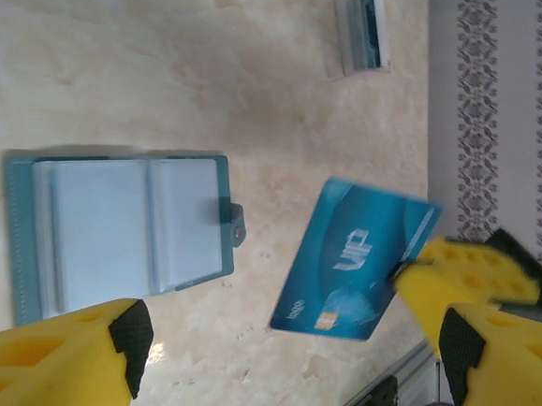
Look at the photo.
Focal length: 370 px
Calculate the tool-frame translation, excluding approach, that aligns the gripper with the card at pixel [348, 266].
Right 2.4 cm; down 3.1 cm.

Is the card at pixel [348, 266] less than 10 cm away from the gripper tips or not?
Yes.

